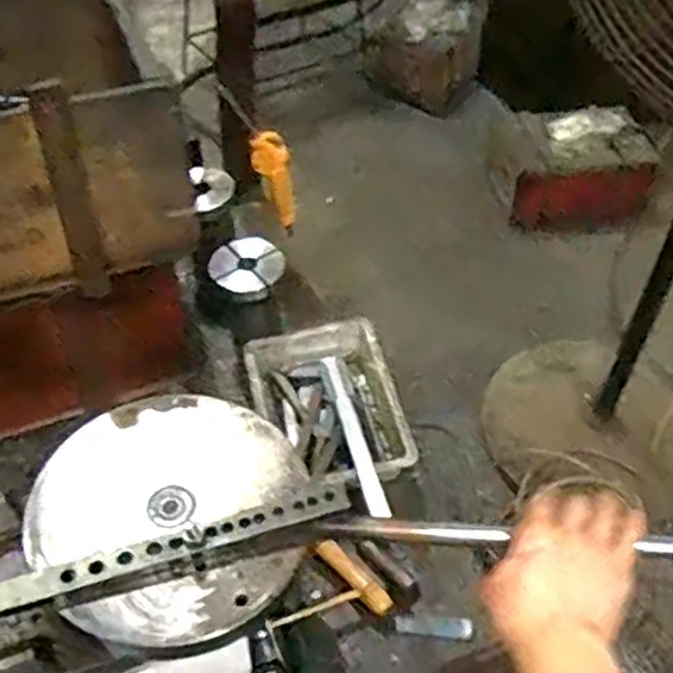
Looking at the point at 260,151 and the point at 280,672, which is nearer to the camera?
the point at 280,672

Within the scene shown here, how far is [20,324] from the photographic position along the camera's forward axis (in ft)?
2.191

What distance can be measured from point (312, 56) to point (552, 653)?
8.646 feet

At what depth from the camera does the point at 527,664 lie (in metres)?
0.453

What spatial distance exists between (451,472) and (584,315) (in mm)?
825

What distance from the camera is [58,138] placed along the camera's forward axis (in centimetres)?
56.5

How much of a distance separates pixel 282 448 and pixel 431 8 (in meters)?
2.218

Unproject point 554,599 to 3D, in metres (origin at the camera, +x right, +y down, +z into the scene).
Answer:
(0.130, 0.156, 0.480)

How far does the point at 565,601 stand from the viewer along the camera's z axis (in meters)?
0.478

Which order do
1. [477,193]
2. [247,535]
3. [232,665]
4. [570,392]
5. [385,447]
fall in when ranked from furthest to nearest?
1. [477,193]
2. [570,392]
3. [385,447]
4. [232,665]
5. [247,535]

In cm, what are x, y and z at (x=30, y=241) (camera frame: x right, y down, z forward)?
(-22.8, -7.0, 61.6)

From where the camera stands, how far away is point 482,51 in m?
2.526

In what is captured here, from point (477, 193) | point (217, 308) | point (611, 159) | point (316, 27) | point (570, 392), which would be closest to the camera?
point (217, 308)

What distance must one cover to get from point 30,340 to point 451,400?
1.152 meters

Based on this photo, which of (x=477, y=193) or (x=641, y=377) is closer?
(x=641, y=377)

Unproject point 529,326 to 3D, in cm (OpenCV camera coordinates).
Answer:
(52.5, -2.6, 223.1)

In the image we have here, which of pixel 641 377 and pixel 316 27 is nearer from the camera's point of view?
pixel 641 377

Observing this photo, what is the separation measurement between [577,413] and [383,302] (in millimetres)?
693

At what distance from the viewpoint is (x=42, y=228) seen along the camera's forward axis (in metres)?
0.612

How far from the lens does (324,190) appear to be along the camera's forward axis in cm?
234.4

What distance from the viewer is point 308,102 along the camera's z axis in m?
2.598

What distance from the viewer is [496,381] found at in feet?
5.884

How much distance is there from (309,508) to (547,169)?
5.934 ft
